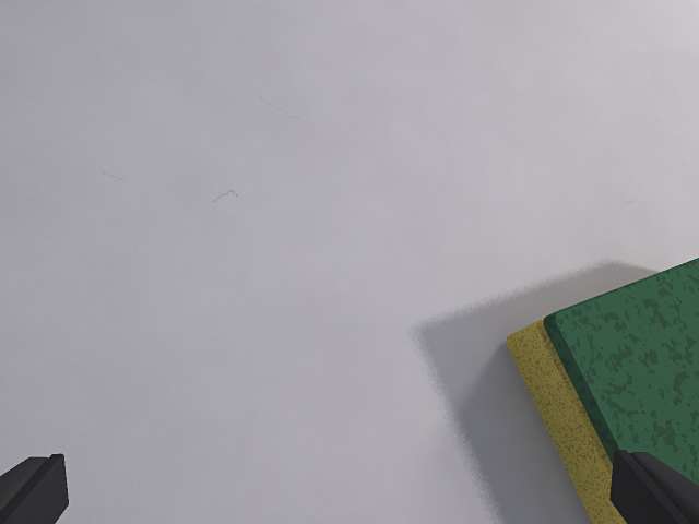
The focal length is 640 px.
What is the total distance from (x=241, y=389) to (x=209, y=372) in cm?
1.1

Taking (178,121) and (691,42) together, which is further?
(691,42)

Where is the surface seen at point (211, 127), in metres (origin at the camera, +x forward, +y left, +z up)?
(0.222, 0.048, 0.047)

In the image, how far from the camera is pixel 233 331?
195 mm

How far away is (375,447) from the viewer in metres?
0.199

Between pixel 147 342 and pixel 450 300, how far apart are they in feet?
0.353

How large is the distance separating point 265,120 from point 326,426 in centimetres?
11.1

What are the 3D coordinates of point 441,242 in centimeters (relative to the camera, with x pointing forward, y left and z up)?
(24.3, -3.5, 0.7)

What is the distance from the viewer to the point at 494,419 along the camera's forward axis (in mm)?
221

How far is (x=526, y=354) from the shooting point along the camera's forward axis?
8.91 inches

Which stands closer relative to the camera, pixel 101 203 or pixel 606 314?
pixel 101 203

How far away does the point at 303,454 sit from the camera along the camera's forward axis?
18.9 centimetres

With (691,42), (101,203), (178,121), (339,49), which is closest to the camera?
(101,203)

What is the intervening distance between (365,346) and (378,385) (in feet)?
0.044

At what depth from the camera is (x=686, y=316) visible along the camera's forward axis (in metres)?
0.241

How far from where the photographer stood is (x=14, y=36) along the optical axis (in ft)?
0.675

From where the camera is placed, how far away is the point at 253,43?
0.246 m
